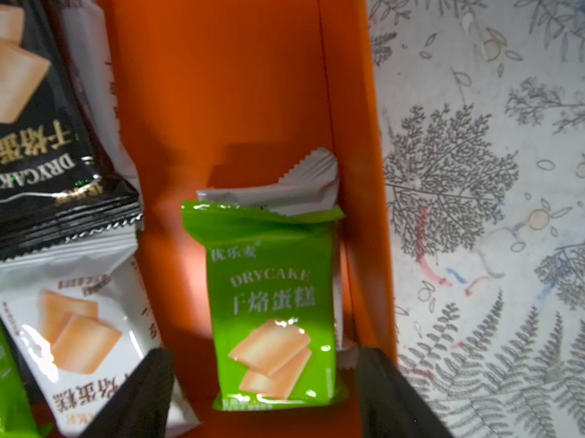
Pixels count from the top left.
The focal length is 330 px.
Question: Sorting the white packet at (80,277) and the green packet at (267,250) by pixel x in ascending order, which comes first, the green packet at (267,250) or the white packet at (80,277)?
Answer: The white packet

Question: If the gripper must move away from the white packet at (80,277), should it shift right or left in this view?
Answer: Right

